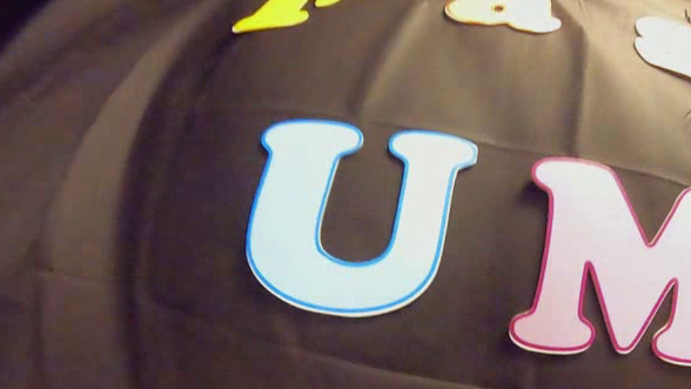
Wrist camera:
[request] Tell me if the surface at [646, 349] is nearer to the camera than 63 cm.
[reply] Yes.
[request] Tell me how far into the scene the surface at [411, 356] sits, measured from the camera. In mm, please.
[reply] Approx. 441 mm.
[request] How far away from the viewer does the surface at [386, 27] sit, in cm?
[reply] Approx. 71.1 cm.
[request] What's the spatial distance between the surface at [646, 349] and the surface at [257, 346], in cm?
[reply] Approx. 56.5 cm.
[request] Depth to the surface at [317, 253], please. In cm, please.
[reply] Approx. 52.9 cm.
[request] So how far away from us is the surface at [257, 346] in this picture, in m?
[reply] Approx. 0.515 m.
